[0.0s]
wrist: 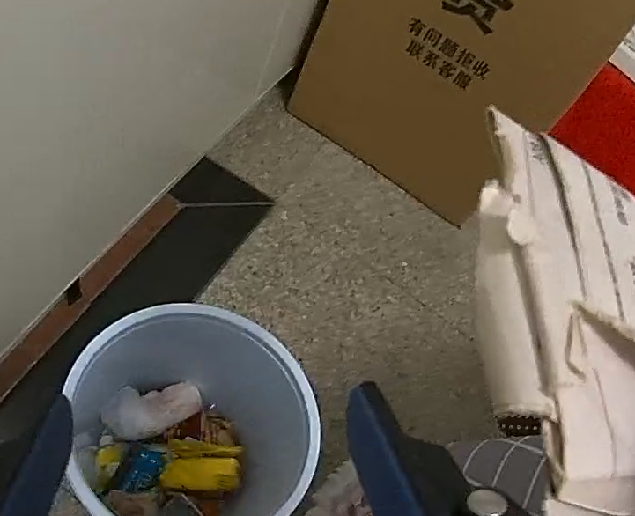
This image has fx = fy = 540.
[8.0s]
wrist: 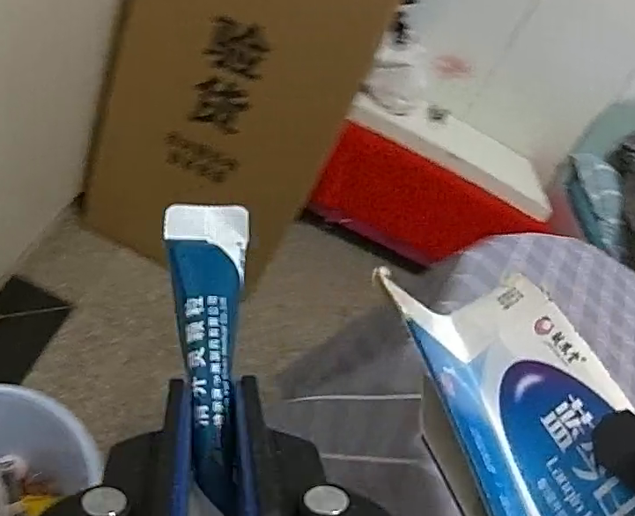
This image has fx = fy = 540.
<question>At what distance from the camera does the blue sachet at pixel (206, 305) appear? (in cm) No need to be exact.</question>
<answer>~13cm</answer>
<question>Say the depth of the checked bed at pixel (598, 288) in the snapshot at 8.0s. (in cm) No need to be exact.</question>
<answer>~47cm</answer>
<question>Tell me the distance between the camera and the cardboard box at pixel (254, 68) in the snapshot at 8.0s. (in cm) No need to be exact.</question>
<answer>~91cm</answer>
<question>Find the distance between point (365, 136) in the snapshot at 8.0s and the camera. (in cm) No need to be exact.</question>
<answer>~134cm</answer>
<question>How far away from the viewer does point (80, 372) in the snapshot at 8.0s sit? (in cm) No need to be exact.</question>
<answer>~93cm</answer>
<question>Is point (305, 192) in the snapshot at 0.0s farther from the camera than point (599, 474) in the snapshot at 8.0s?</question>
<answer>Yes</answer>
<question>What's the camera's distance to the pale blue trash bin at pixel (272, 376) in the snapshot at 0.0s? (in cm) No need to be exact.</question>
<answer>~55cm</answer>
